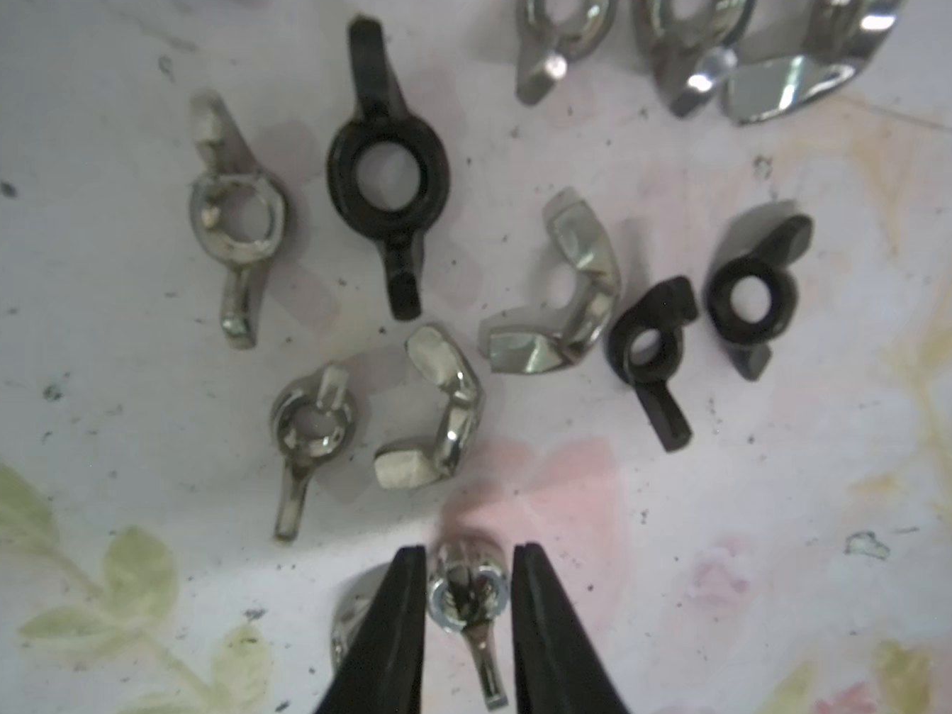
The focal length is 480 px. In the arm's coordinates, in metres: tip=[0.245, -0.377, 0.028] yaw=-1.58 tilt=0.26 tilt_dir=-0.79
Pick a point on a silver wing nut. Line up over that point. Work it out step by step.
Silver wing nut: at (465, 601)
Where the gripper would land: (458, 519)
Error right in the image ≈ 0.000 m
Error up in the image ≈ -0.016 m
Image right, in the arm's axes = (cos(yaw), sin(yaw)) = (cos(-1.58), sin(-1.58)) = (-0.009, -1.000)
Image up, in the arm's axes = (-sin(yaw), cos(yaw)) = (1.000, -0.009)
Move = error right · image right + error up · image up = 0.000 · (-0.009, -1.000) + (-0.016) · (1.000, -0.009) = (-0.016, 0.000) m
Target = tip + move = (0.245, -0.377) + (-0.016, 0.000) = (0.229, -0.377) m
Length of the move = √((-0.016)² + 0.000²) = 0.016 m
Already lined up (within 0.02 m)? 0.016 < 0.02, so yes
